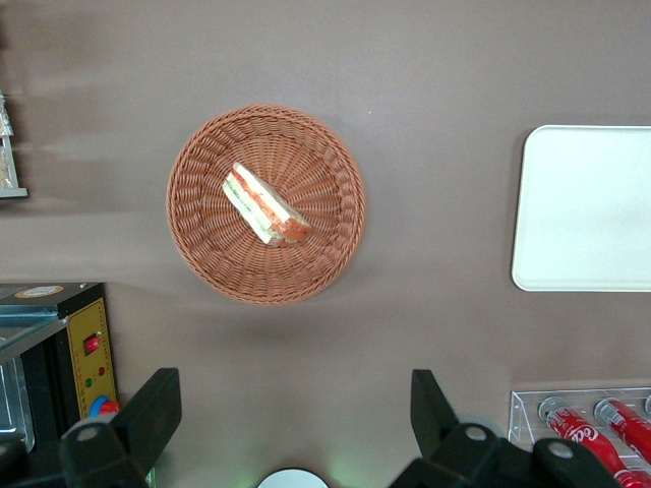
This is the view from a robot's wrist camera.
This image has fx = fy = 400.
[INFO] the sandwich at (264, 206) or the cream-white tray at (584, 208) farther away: cream-white tray
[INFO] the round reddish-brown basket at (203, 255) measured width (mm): 290
